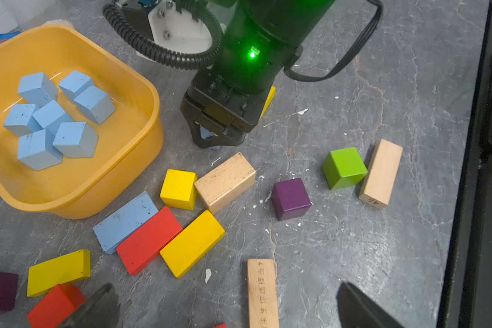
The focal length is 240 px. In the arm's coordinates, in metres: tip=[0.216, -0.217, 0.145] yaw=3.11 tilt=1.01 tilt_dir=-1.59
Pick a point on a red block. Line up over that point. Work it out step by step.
Red block: pixel (138, 250)
Where the gripper would land: (229, 298)
Offset right in the picture ≈ -0.086 m
Offset up in the picture ≈ 0.036 m
Picture right, in the arm's axes = (cos(yaw), sin(yaw)) = (cos(3.11), sin(3.11)) = (-1.000, 0.032)
Picture up, in the arm's axes = (-sin(yaw), cos(yaw)) = (-0.032, -1.000)
Move = offset right × picture right + offset up × picture up = -0.086 × (-1.000, 0.032) + 0.036 × (-0.032, -1.000) = (0.085, -0.039) m
New position = tip + move = (0.216, -0.217) + (0.085, -0.039) = (0.301, -0.256) m
Distance to move = √(0.085² + (-0.039)²) = 0.094 m
Lined up before moving (within 0.02 m)? 0.094 ≥ 0.02, so no
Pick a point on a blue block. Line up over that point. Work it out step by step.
Blue block: pixel (21, 124)
Where the gripper would land: (229, 298)
Offset right in the picture ≈ -0.244 m
Offset up in the picture ≈ 0.167 m
Picture right, in the arm's axes = (cos(yaw), sin(yaw)) = (cos(3.11), sin(3.11)) = (-1.000, 0.032)
Picture up, in the arm's axes = (-sin(yaw), cos(yaw)) = (-0.032, -1.000)
Move = offset right × picture right + offset up × picture up = -0.244 × (-1.000, 0.032) + 0.167 × (-0.032, -1.000) = (0.239, -0.175) m
New position = tip + move = (0.216, -0.217) + (0.239, -0.175) = (0.455, -0.392) m
Distance to move = √(0.239² + (-0.175)²) = 0.296 m
Lined up before moving (within 0.02 m)? 0.296 ≥ 0.02, so no
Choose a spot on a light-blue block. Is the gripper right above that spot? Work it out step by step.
Light-blue block: pixel (124, 221)
Where the gripper would land: (229, 298)
Offset right in the picture ≈ -0.106 m
Offset up in the picture ≈ 0.063 m
Picture right, in the arm's axes = (cos(yaw), sin(yaw)) = (cos(3.11), sin(3.11)) = (-1.000, 0.032)
Picture up, in the arm's axes = (-sin(yaw), cos(yaw)) = (-0.032, -1.000)
Move = offset right × picture right + offset up × picture up = -0.106 × (-1.000, 0.032) + 0.063 × (-0.032, -1.000) = (0.104, -0.066) m
New position = tip + move = (0.216, -0.217) + (0.104, -0.066) = (0.320, -0.283) m
Distance to move = √(0.104² + (-0.066)²) = 0.123 m
Lined up (within 0.02 m)? 0.123 ≥ 0.02, so no
